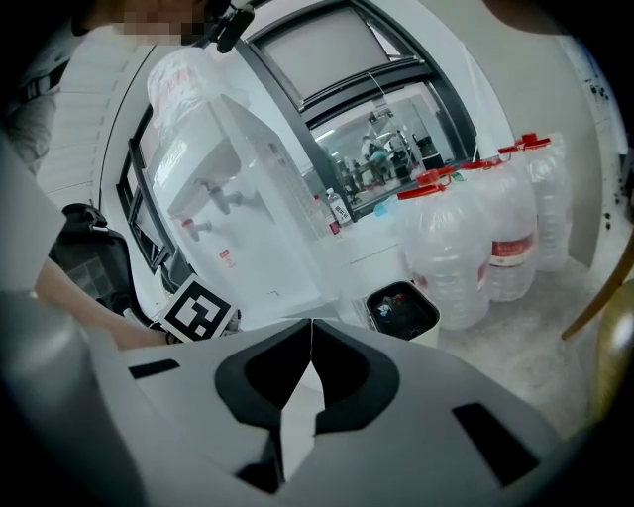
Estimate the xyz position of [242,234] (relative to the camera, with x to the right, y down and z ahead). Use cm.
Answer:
(-14.5, -3.0, 28.4)

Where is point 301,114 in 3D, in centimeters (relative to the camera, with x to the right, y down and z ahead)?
(-6.7, -74.1, 65.2)

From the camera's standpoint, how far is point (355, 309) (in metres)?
0.326

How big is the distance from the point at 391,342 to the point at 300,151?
91.9cm

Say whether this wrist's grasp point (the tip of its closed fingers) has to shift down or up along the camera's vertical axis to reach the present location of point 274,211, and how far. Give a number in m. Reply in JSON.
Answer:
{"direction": "up", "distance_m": 0.112}

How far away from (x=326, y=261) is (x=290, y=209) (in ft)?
0.399

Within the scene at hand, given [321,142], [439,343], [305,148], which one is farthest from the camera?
[321,142]

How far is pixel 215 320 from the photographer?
0.123 meters

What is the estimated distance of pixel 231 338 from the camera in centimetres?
6.6

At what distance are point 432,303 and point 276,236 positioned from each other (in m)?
0.447

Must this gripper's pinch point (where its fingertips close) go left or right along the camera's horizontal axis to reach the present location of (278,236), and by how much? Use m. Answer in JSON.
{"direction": "left", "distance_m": 0.057}

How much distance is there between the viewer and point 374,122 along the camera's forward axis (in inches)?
30.42

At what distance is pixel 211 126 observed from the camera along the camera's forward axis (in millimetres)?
182

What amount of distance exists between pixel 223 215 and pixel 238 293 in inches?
7.59

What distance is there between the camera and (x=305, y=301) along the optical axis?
0.912ft

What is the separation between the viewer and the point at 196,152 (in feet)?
0.658

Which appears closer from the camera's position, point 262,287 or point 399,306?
point 262,287

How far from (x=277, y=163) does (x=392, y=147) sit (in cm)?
98.4

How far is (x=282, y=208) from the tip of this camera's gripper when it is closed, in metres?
0.168

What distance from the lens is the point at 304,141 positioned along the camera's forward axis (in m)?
0.678

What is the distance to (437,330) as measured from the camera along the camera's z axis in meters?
0.292

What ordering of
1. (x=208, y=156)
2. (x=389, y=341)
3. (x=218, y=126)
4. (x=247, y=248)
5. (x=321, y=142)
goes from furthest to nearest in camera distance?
1. (x=321, y=142)
2. (x=247, y=248)
3. (x=208, y=156)
4. (x=218, y=126)
5. (x=389, y=341)

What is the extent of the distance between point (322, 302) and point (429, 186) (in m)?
0.346

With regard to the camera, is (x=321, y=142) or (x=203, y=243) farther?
(x=321, y=142)

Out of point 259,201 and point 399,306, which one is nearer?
point 259,201

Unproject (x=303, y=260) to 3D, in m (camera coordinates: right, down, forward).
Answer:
(-0.017, 0.020, 0.248)

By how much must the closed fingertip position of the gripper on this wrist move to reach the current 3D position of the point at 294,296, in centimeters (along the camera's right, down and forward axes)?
(-3.4, 4.9, 20.2)
